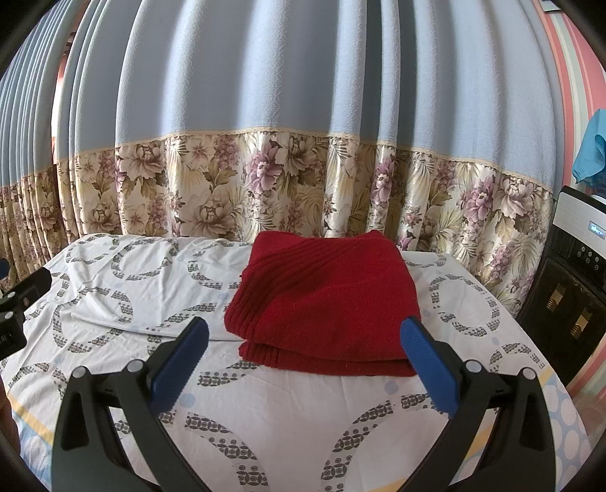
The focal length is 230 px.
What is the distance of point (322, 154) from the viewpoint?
62.2 centimetres

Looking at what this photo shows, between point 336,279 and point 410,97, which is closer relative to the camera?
point 336,279

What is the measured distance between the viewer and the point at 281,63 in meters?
0.42

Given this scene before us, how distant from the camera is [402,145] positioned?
0.53 metres

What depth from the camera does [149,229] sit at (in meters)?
0.66

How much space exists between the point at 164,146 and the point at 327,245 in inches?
23.94

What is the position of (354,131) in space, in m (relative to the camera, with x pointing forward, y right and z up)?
(0.485, 0.119, 0.275)

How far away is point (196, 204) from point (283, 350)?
51.0cm

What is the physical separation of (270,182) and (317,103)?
0.834ft

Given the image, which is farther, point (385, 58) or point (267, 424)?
point (385, 58)

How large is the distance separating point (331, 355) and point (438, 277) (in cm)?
31.4

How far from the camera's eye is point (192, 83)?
1.413 ft

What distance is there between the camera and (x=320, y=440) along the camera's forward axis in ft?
0.49

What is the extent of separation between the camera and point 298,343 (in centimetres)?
19.9

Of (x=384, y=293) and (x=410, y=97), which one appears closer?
(x=384, y=293)

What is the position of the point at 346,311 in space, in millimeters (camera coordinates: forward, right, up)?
(221, 42, -62)

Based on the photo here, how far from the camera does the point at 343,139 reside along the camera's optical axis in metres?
0.49

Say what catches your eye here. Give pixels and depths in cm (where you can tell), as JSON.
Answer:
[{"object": "black water dispenser", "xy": [567, 295]}, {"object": "red knitted garment", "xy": [326, 299], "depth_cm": 22.8}]
